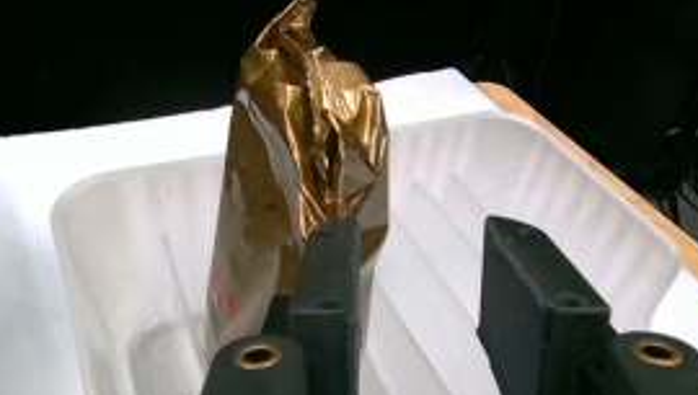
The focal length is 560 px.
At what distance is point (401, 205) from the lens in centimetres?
30.2

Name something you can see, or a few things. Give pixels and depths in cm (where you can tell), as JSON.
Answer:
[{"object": "translucent white plastic tub", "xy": [551, 189], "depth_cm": 28.8}, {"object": "crumpled gold foil bag", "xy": [311, 148]}]

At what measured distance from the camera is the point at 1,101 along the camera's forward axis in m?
1.125

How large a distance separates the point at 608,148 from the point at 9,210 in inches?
62.38

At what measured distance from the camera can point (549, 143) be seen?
0.949 feet

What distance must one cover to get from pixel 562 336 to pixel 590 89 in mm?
1683

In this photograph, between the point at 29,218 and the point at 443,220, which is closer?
the point at 443,220

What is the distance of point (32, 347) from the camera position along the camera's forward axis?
26.8 centimetres

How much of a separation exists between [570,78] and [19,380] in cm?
153.7

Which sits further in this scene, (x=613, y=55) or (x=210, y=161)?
(x=613, y=55)

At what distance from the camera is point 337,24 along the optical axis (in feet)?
4.316

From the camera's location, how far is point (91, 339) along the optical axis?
7.64 inches

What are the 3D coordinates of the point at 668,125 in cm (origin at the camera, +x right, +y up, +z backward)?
(84.0, 19.0, -144.6)

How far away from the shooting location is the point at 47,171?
36.3 cm

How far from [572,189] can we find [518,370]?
0.217m

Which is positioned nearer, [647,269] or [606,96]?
[647,269]

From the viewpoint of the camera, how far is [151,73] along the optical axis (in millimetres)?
1210

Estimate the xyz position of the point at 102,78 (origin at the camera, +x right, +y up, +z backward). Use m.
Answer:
(-0.501, 0.240, -1.174)
